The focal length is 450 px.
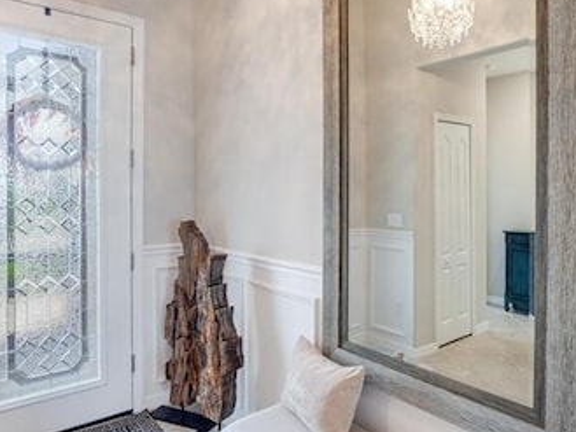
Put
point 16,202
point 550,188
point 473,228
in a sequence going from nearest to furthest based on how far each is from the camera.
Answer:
point 550,188
point 473,228
point 16,202

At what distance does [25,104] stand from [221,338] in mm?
1662

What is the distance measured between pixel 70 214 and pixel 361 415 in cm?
193

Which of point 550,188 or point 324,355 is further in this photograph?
point 324,355

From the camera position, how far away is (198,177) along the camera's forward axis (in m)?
3.08

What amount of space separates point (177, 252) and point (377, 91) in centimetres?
179

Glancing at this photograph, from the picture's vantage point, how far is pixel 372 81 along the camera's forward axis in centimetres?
188

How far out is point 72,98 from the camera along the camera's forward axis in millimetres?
2653

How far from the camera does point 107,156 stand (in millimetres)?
2767

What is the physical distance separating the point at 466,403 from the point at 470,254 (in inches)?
19.3

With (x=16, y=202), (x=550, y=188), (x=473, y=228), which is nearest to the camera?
(x=550, y=188)

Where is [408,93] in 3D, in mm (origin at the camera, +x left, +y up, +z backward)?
(-486, 492, -1765)

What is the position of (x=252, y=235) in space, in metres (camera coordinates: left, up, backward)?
(0.19, -0.10, -2.60)

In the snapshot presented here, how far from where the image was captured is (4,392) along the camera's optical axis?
2.56 m

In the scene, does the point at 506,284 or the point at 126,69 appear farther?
the point at 126,69

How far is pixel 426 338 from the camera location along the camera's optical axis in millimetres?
1723

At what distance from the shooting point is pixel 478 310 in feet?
5.11

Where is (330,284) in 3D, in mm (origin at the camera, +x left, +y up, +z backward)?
(-194, -297, -2032)

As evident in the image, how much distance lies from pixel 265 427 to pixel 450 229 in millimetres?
1038

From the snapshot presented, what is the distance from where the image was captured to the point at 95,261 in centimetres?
278

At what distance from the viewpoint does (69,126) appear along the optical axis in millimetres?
2647

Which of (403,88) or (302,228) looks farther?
(302,228)

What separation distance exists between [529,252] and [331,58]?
115cm
